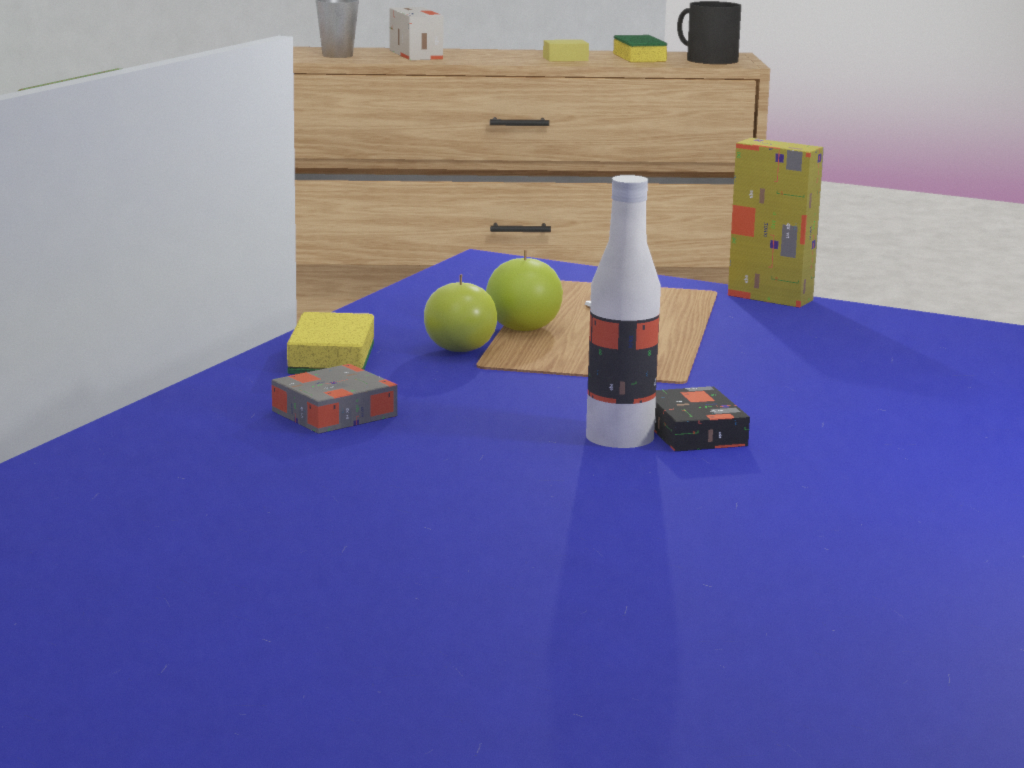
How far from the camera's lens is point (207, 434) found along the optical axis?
1732 millimetres

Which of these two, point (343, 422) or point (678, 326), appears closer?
point (343, 422)

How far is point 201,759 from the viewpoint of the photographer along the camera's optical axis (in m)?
1.18

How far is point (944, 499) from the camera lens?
161.7cm

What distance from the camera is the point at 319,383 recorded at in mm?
1776

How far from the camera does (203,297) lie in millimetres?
2345

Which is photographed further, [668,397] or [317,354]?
[317,354]

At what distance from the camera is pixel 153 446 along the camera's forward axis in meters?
1.70

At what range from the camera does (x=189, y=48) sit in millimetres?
5889

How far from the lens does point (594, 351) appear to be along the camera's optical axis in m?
1.71

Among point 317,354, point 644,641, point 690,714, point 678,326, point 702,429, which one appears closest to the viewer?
point 690,714

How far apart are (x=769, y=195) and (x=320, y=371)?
0.60 m

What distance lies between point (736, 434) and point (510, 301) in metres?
0.37

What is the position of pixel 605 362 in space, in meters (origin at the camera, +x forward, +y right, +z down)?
(1.702, 0.080, -0.018)

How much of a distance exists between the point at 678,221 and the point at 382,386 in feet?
5.60

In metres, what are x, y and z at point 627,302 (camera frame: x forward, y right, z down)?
(1.680, 0.098, -0.069)

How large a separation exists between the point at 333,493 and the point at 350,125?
1.90 metres
